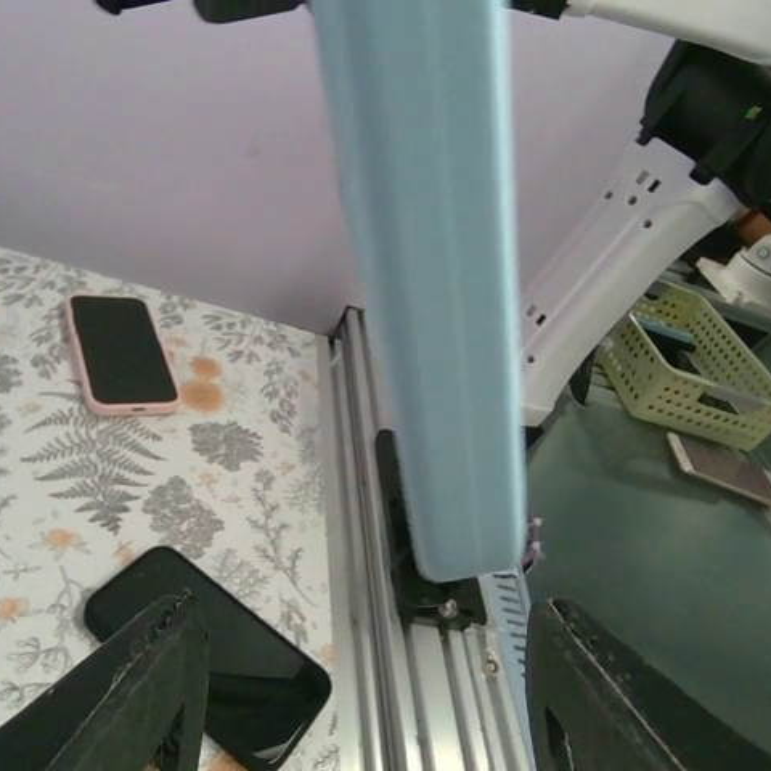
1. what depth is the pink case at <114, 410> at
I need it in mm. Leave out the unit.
551
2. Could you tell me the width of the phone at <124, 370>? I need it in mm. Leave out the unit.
79
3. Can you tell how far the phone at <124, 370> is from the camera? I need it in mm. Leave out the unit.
584
